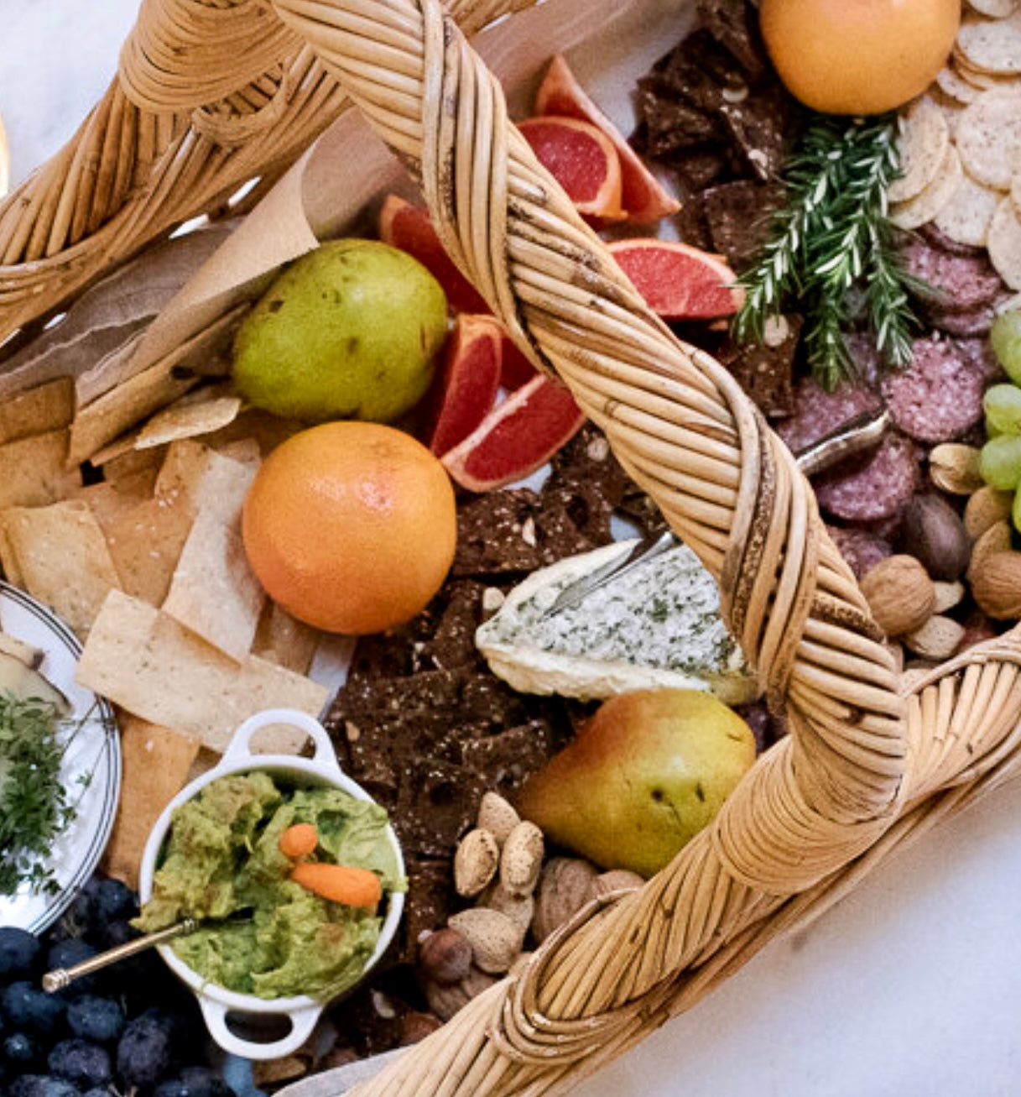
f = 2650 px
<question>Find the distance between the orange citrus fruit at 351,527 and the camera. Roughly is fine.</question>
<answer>approximately 111 centimeters</answer>
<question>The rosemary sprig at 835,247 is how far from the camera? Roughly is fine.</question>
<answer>approximately 118 centimeters</answer>
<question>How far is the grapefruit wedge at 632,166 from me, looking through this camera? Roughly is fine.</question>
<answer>approximately 120 centimeters</answer>
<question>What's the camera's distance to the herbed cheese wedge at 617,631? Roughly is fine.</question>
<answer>approximately 115 centimeters</answer>
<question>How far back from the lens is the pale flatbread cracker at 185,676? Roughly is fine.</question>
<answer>approximately 115 centimeters</answer>
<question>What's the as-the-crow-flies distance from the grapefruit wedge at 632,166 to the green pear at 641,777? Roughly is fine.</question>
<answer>approximately 28 centimeters</answer>
